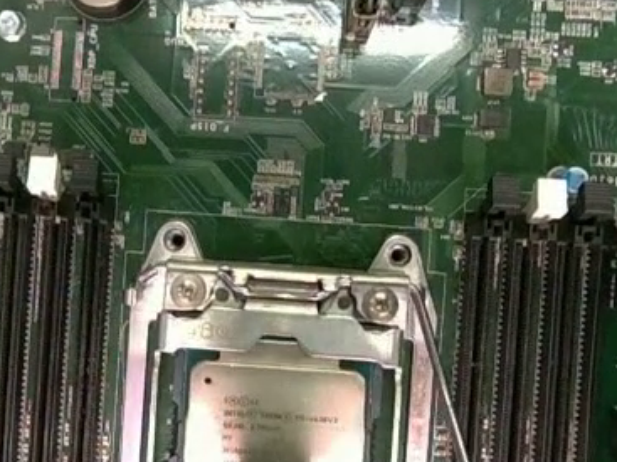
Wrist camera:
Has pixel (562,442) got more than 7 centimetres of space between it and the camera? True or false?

True

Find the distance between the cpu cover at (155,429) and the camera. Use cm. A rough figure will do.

16 centimetres

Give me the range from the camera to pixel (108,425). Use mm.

160 millimetres

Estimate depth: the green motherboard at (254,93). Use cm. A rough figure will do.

17 centimetres

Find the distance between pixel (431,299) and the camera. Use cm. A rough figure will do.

17 centimetres

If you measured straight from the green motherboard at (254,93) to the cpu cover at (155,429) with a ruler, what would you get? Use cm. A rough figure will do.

9 centimetres

